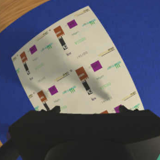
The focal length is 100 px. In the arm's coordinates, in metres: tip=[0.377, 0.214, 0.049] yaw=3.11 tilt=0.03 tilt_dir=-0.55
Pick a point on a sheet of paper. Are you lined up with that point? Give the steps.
Sheet of paper: pixel (75, 68)
Where the gripper would land: (89, 105)
Offset right in the picture: about -0.025 m
Offset up in the picture: about 0.069 m
Picture right, in the arm's axes = (cos(yaw), sin(yaw)) = (cos(3.11), sin(3.11)) = (-1.000, 0.032)
Picture up, in the arm's axes = (-sin(yaw), cos(yaw)) = (-0.032, -1.000)
Move = offset right * picture right + offset up * picture up = -0.025 * (-1.000, 0.032) + 0.069 * (-0.032, -1.000) = (0.023, -0.070) m
New position = tip + move = (0.377, 0.214) + (0.023, -0.070) = (0.400, 0.144) m
Distance to move = sqrt(0.023^2 + (-0.070)^2) = 0.074 m
Lined up (within 0.02 m)? 0.074 >= 0.02, so no
